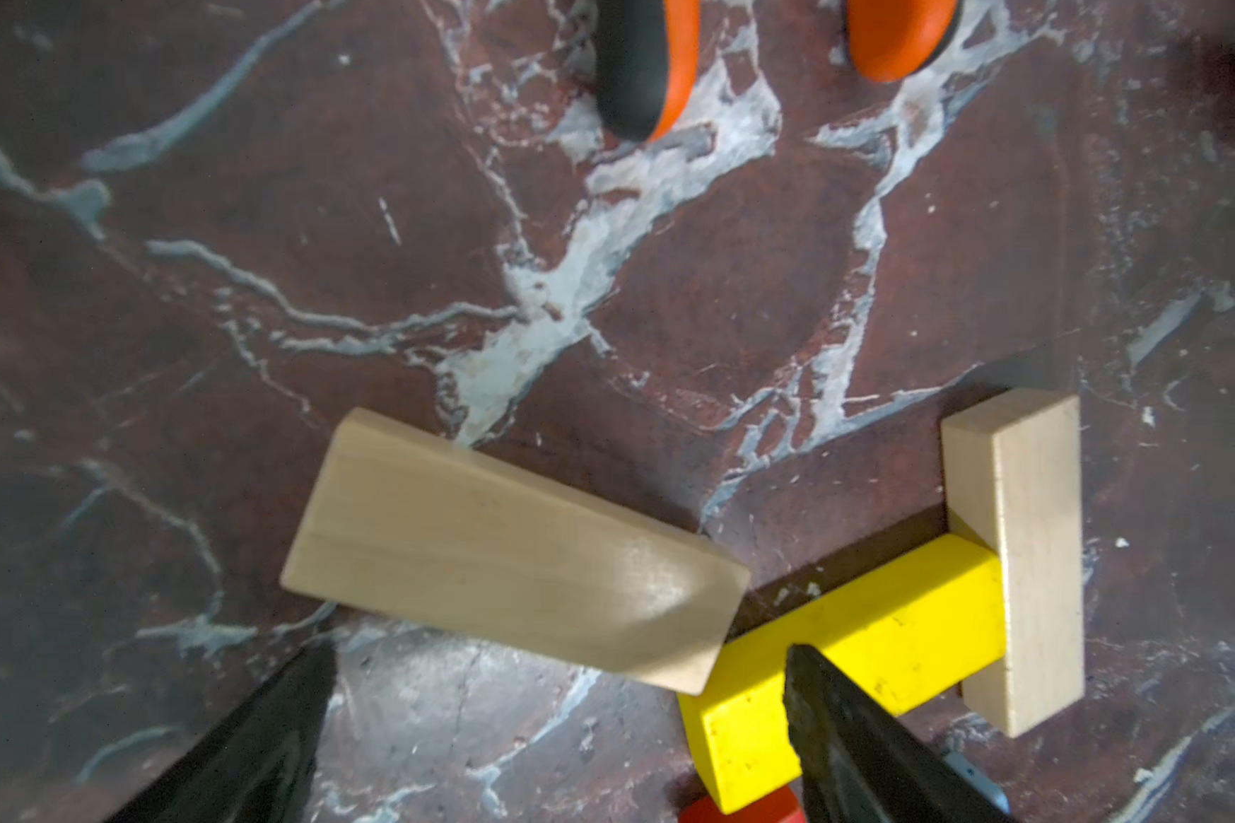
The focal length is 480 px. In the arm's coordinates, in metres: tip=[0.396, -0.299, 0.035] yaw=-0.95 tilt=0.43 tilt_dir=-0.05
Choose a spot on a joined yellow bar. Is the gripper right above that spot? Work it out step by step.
Joined yellow bar: pixel (907, 626)
Spot straight below the gripper: (554, 663)
Offset right in the image ≈ 0.091 m
Offset up in the image ≈ -0.007 m (as if seen from straight overhead; perspective puts the point's pixel above the landing spot)
Image right, in the arm's axes = (cos(yaw), sin(yaw)) = (cos(-0.95), sin(-0.95)) = (0.582, -0.813)
Image up, in the arm's axes = (-sin(yaw), cos(yaw)) = (0.813, 0.582)
Move = offset right × image right + offset up × image up = 0.091 × (0.582, -0.813) + (-0.007) × (0.813, 0.582) = (0.047, -0.078) m
New position = tip + move = (0.396, -0.299) + (0.047, -0.078) = (0.443, -0.377) m
Length of the move = √(0.047² + (-0.078)²) = 0.091 m
Lined up (within 0.02 m)? 0.091 ≥ 0.02, so no
